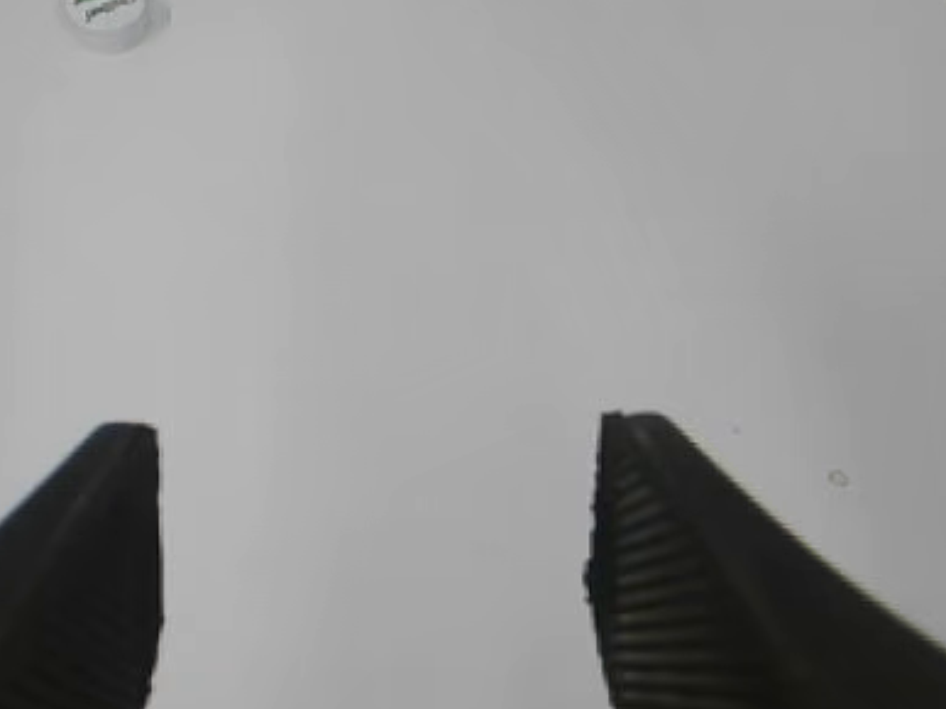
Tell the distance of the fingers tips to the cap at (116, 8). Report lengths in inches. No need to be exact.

15

